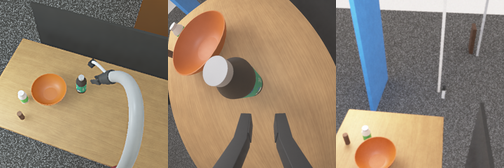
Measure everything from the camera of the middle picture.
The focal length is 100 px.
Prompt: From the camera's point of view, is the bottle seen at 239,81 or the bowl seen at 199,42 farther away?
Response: the bowl

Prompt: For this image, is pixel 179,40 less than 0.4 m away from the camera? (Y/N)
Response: Y

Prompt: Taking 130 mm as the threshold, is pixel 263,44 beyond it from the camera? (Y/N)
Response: Y

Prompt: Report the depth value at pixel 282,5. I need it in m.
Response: 0.230 m

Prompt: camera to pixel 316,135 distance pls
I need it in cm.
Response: 17.9 cm

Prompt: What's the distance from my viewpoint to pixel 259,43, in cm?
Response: 23.4 cm

